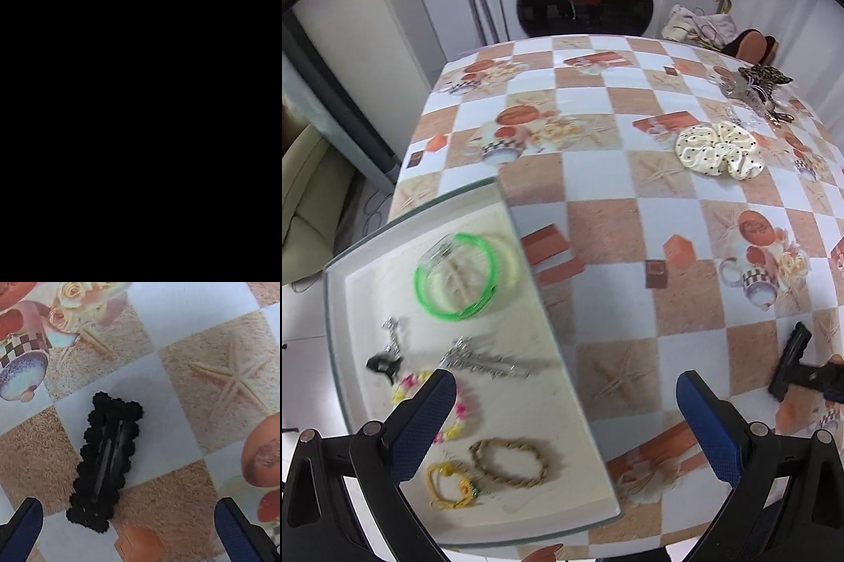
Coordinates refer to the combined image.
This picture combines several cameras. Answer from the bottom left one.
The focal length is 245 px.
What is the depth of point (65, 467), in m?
0.14
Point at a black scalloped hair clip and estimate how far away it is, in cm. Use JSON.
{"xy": [106, 463], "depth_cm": 13.0}
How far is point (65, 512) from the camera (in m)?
0.15
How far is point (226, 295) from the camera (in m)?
0.11
